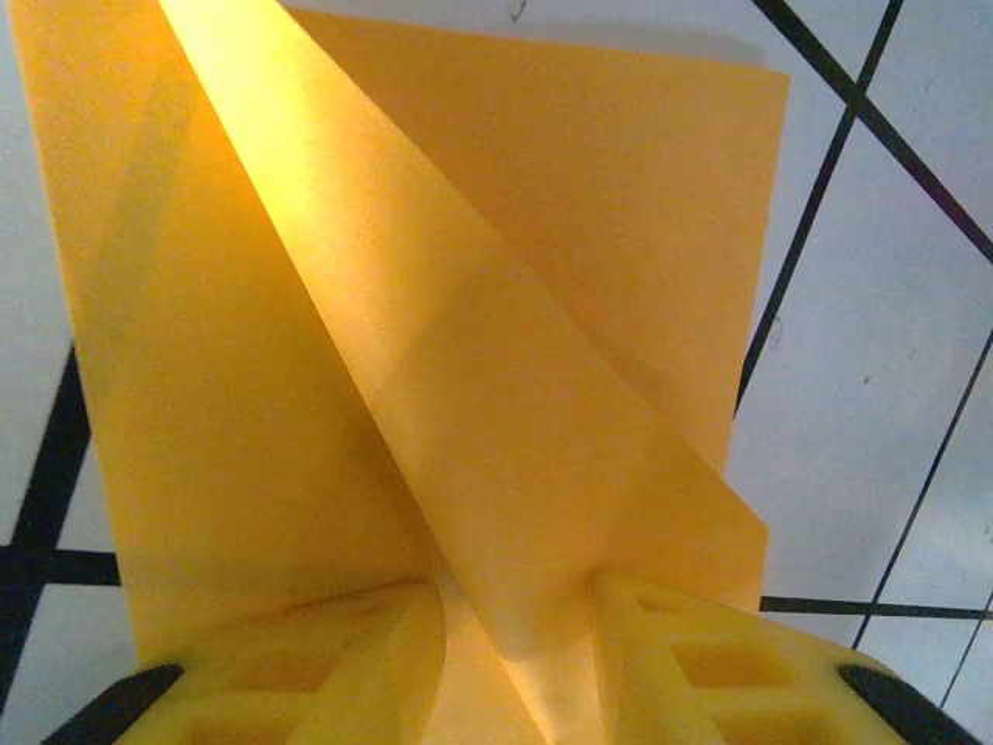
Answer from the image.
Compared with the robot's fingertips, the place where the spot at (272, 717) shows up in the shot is lower.
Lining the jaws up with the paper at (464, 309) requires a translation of 1 cm left and 5 cm up.
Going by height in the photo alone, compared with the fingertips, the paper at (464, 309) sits higher.
